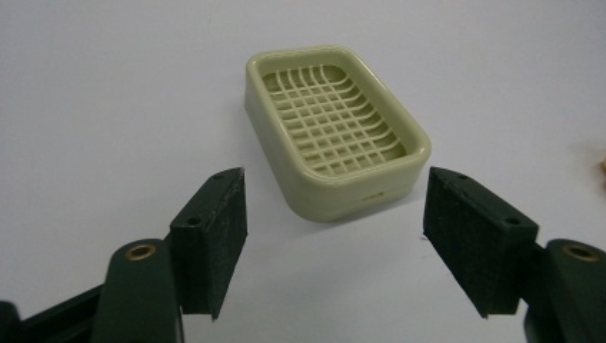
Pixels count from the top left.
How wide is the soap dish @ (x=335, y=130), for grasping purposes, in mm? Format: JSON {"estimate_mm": 90}
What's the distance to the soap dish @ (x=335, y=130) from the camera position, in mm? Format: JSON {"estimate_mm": 197}
